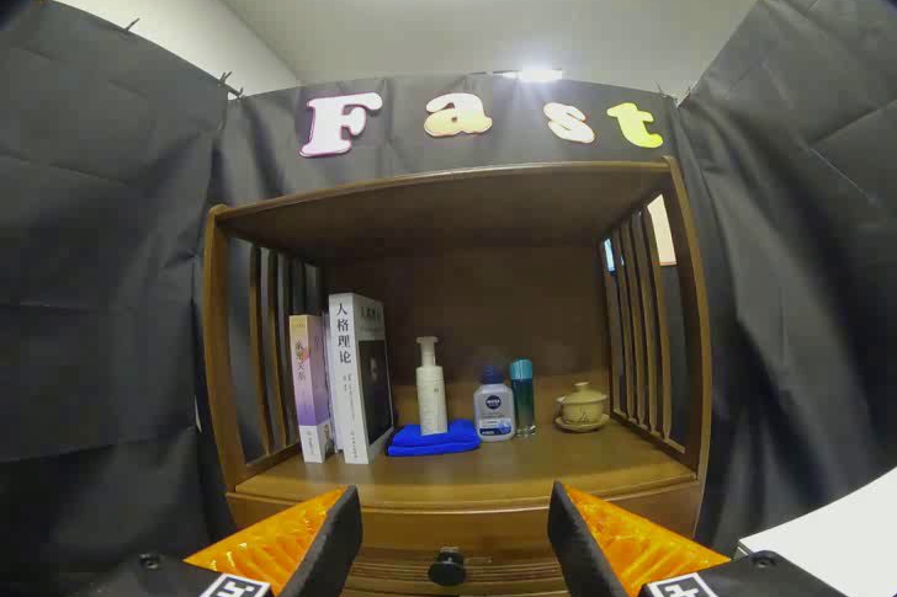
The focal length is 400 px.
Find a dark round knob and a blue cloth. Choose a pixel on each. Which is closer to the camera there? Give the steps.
Dark round knob: pixel (445, 572), depth ~ 30.0 cm
Blue cloth: pixel (412, 443), depth ~ 55.6 cm
Compare the depths: 30.0 < 55.6
Closer to the camera: dark round knob
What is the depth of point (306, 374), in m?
0.520
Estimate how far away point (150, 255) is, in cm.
81.2
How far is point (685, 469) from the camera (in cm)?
36.8
